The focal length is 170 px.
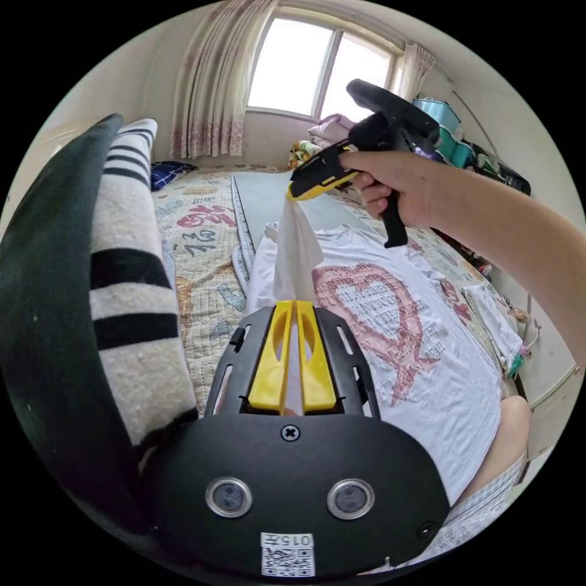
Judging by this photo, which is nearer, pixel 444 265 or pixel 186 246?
pixel 186 246

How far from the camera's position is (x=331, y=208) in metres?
1.089

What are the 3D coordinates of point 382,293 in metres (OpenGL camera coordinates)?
(0.315, 0.020, -0.570)

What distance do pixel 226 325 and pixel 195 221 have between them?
624 mm

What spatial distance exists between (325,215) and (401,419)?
103.6cm

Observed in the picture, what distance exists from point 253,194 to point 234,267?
2.565 feet

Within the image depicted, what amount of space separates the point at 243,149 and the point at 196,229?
2195mm

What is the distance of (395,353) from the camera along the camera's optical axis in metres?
0.415

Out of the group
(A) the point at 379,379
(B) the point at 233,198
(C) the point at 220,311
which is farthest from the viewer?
(B) the point at 233,198

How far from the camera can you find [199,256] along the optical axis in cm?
58.8

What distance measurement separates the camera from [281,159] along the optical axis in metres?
2.102

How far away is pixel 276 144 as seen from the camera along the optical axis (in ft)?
6.287

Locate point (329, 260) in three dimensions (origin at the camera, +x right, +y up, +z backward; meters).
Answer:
(0.133, 0.144, -0.628)

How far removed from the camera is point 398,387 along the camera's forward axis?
0.350 meters

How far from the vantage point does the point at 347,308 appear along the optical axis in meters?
0.493

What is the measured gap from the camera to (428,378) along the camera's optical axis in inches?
14.67

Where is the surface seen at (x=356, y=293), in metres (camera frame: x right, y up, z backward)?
(0.203, 0.020, -0.543)

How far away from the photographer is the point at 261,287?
482 millimetres

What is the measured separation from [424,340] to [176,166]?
2699 millimetres

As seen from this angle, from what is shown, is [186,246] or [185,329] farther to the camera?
[186,246]

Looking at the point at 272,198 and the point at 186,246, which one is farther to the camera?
the point at 272,198

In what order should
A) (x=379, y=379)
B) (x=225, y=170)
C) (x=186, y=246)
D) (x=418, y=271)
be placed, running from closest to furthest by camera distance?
(x=379, y=379)
(x=186, y=246)
(x=418, y=271)
(x=225, y=170)

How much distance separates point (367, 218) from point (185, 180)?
5.984 ft
